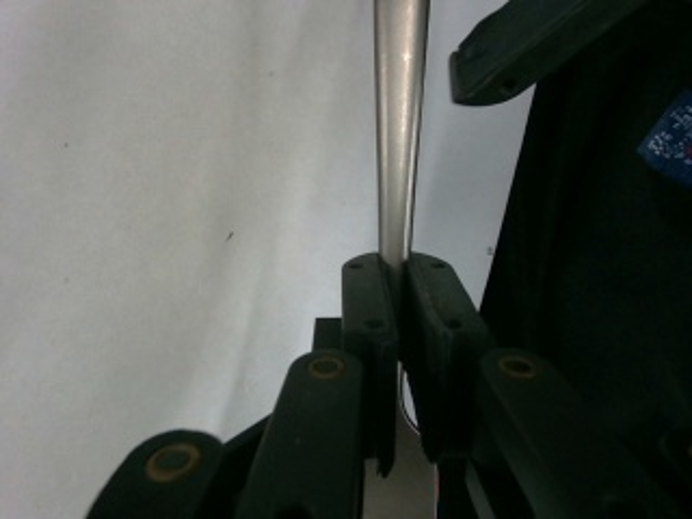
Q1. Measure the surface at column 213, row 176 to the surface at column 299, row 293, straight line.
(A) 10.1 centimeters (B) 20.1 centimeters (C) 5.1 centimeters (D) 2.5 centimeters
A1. C

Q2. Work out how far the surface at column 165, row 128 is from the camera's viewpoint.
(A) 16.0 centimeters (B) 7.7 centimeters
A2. A

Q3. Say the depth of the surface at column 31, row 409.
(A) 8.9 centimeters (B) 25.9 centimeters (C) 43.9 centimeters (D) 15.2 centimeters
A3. D

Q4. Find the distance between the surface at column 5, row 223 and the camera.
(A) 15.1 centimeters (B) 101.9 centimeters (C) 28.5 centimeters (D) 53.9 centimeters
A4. A

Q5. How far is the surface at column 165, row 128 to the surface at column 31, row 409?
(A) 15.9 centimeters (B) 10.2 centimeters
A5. B

